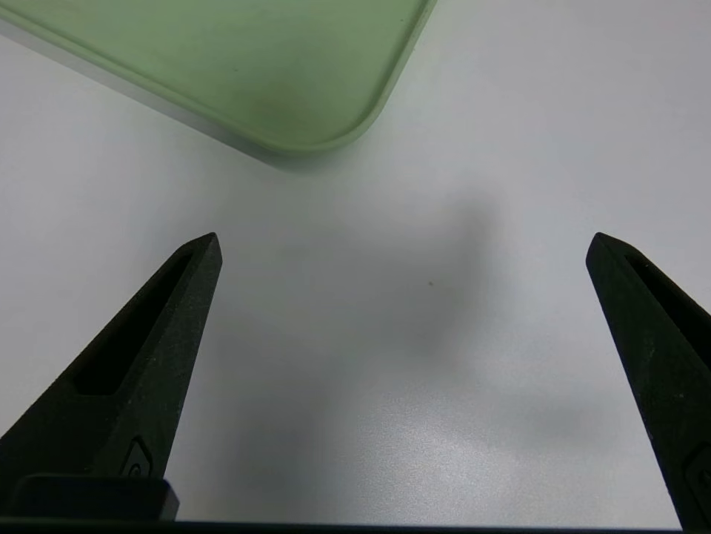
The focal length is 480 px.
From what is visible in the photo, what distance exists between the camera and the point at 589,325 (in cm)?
19.5

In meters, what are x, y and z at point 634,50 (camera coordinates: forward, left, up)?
(0.211, -0.124, 0.096)

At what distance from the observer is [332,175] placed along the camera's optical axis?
0.196m

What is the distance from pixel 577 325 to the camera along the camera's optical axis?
0.194m

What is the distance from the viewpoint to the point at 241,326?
0.612 feet

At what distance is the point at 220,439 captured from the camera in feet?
0.594

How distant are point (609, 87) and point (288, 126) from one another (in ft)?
0.460

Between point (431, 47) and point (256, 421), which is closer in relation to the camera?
point (256, 421)

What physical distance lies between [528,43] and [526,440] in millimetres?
167

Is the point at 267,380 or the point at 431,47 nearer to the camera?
the point at 267,380

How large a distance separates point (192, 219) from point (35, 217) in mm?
60

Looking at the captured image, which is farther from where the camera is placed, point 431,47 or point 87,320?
point 431,47

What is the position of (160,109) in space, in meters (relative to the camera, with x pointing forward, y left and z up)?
(0.194, 0.079, 0.063)

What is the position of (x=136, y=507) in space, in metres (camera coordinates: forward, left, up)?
(0.054, 0.025, -0.027)

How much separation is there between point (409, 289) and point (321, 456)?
0.072m

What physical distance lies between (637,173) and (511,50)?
0.076 m

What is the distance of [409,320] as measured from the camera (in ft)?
0.625

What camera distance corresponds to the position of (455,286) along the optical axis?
19.3 cm

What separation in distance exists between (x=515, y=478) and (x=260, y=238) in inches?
5.39

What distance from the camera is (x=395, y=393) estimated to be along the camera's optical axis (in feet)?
0.613

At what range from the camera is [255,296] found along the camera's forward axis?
18.8 centimetres
